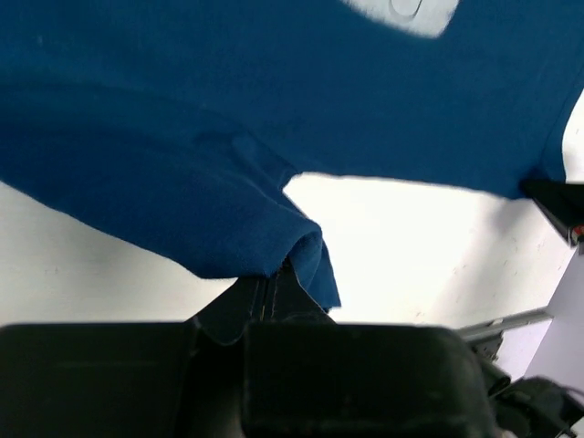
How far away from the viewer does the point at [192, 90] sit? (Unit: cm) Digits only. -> 21.5
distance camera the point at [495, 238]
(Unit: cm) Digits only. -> 47.1
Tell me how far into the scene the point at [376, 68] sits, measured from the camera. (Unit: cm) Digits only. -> 27.2
